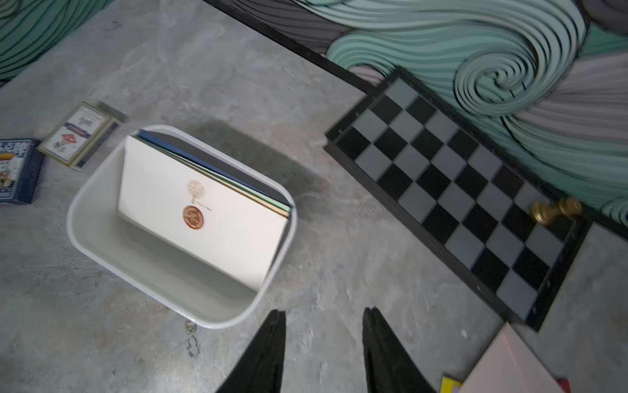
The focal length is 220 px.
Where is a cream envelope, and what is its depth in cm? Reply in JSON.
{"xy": [190, 210], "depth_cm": 27.0}
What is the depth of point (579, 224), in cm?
34.3
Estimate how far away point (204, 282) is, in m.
0.282
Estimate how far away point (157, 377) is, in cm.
26.8
